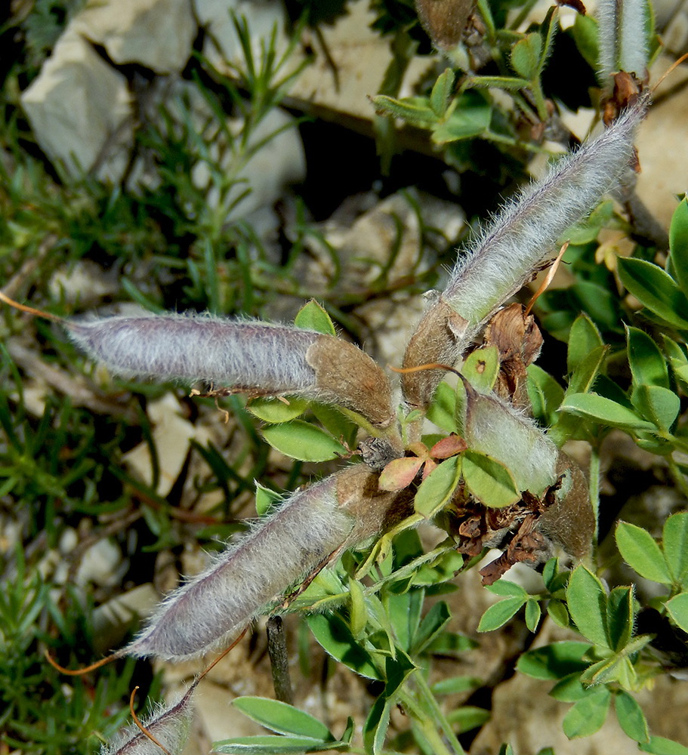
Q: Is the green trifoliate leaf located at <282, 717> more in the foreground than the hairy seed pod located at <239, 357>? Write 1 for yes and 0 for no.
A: 0
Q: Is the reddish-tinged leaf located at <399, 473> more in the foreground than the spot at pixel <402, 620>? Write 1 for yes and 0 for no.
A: 1
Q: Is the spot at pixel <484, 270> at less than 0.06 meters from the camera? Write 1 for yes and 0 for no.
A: 0
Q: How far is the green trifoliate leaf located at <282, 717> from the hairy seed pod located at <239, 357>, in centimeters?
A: Straight line: 4.8 centimeters.
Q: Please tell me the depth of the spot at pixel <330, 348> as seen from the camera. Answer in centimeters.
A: About 9.8 centimeters from the camera.
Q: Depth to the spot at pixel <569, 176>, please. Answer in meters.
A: Roughly 0.102 meters from the viewpoint.
